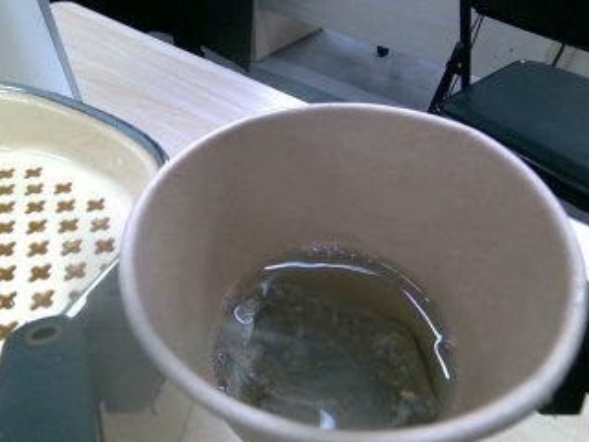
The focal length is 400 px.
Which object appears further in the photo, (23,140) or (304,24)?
(304,24)

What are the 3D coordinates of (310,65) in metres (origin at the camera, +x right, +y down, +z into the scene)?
(0.073, -0.729, 1.872)

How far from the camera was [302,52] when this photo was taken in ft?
6.466

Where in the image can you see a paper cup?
[354,267]

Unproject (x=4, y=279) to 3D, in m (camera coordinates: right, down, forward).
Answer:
(-0.093, 0.019, 0.126)

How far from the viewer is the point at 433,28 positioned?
1.351 meters

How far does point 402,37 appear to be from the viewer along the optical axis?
4.724 feet

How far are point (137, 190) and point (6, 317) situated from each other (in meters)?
0.057

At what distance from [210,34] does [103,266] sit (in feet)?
5.493

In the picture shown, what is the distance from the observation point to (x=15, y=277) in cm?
12.6

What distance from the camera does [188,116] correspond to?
38.0 cm

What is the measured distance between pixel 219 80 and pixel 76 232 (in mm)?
333

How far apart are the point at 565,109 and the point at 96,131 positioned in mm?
980

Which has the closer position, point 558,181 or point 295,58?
point 558,181

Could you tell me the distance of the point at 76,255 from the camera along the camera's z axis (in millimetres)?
134

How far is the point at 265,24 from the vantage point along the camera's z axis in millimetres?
1808

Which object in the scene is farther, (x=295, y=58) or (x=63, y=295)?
(x=295, y=58)

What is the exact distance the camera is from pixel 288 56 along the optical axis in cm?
193.5
